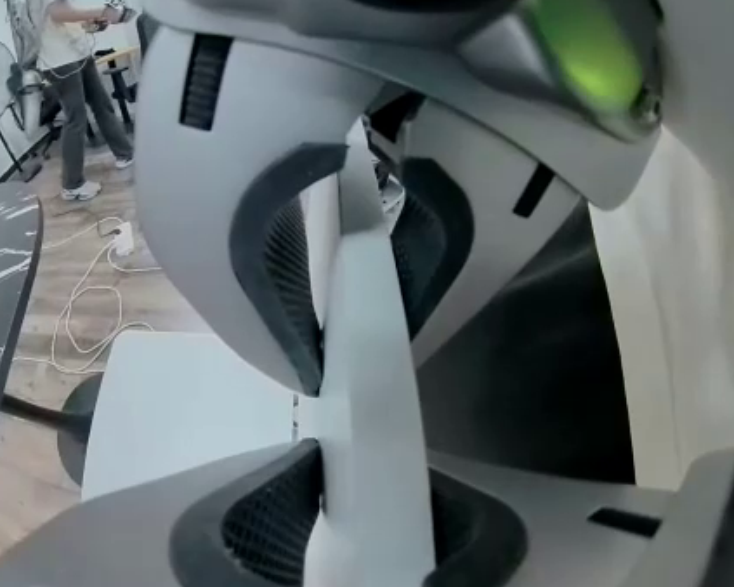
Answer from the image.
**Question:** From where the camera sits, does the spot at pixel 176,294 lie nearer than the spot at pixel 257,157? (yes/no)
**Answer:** No.

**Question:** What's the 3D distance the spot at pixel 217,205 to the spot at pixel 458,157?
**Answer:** Roughly 9.5 cm.

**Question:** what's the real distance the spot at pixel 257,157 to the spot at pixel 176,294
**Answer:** Roughly 110.6 cm.

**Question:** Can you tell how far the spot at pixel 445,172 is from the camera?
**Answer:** Roughly 9.6 cm.

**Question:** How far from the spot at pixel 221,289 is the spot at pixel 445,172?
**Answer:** Roughly 9.5 cm.

